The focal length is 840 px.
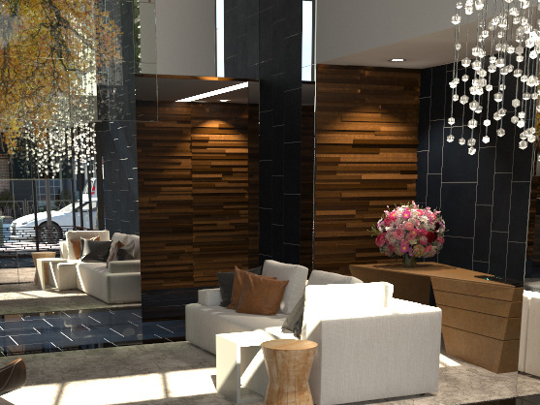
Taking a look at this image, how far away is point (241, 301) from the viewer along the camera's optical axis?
7735mm

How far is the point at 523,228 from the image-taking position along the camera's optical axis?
816 cm

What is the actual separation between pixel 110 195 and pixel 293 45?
8.47ft

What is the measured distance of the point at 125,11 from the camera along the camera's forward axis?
8.68 meters

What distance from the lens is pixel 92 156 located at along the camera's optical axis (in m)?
9.46

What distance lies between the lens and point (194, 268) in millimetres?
13133

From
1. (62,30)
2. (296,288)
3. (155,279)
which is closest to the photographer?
(296,288)

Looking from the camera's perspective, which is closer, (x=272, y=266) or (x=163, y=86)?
(x=272, y=266)

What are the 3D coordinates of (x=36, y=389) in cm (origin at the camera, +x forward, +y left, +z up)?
(645, 186, -147)

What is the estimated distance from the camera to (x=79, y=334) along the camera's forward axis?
29.3 feet

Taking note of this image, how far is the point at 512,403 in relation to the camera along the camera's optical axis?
612 cm

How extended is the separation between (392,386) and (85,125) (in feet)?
16.2

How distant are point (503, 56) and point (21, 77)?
4583 mm

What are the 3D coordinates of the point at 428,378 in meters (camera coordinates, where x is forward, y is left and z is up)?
(6.25, -1.20, -1.32)

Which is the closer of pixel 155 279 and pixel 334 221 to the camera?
pixel 334 221

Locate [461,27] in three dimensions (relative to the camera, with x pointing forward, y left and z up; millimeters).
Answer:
(7144, -1515, 1346)

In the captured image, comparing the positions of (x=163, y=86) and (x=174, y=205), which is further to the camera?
(x=174, y=205)

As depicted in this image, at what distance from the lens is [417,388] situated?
6204mm

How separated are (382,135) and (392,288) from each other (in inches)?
135

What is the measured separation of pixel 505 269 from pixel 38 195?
16.3 ft

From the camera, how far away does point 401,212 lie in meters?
8.63

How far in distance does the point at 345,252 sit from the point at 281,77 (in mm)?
2095

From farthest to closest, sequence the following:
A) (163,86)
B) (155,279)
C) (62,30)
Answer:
1. (155,279)
2. (163,86)
3. (62,30)
